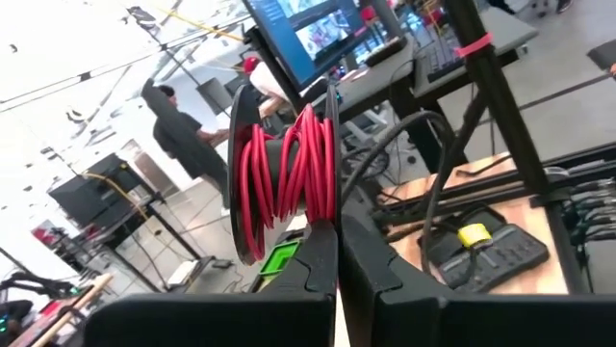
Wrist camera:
Prompt: How far away from the viewer does point (415, 255) sit?
Response: 0.67 m

Prompt: So how far away from us is point (201, 146) in this picture?
Response: 2.18 m

Prompt: How far is point (571, 106) from where the picture was taken?
Response: 2.04 m

